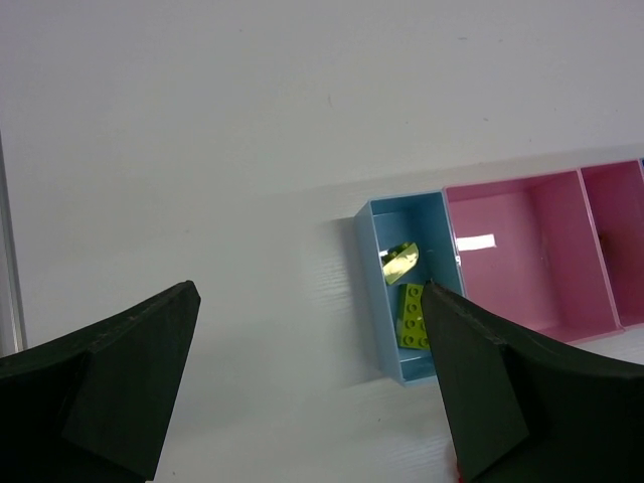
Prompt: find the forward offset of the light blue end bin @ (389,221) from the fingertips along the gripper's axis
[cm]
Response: 21

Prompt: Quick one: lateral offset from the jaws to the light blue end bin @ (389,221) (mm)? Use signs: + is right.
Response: 78

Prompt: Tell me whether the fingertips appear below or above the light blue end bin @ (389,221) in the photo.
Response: below

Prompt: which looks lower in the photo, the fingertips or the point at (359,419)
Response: the point at (359,419)

